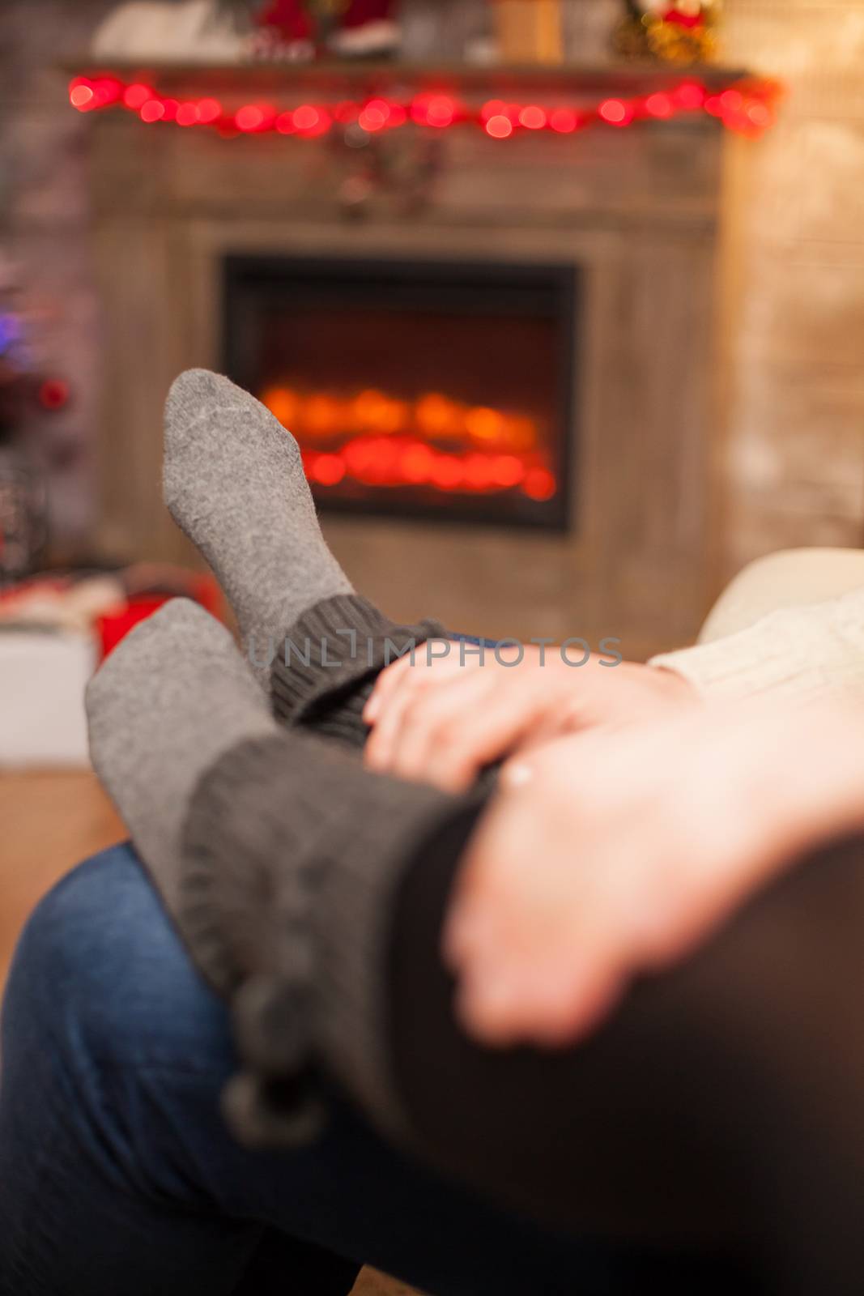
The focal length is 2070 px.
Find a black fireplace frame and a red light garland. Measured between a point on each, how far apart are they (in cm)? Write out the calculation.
Black fireplace frame: at (406, 280), depth ~ 368.4 cm
Red light garland: at (436, 112), depth ~ 353.2 cm
Offset in the image plane ~ 26.6 cm
Depth offset = 368.4 - 353.2 = 15.2 cm
Total distance = sqrt(offset in the image plane**2 + depth offset**2) = sqrt(26.6**2 + 15.2**2) = 30.6 cm
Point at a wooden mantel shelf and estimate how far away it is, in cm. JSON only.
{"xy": [414, 75], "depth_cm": 349.5}
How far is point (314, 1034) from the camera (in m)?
1.587
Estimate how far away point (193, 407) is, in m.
2.035
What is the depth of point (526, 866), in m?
1.569
